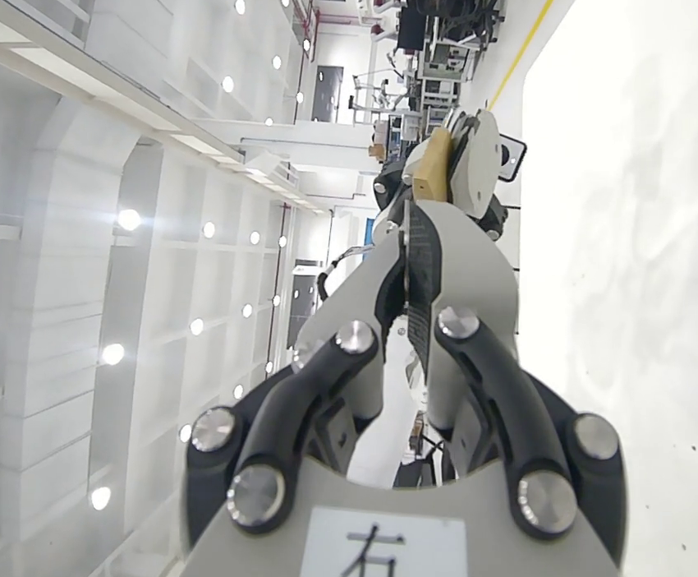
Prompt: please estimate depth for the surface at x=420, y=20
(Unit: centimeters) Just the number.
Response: 425

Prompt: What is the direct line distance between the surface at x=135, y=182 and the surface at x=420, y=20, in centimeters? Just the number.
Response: 377

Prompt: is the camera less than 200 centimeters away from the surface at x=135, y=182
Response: No

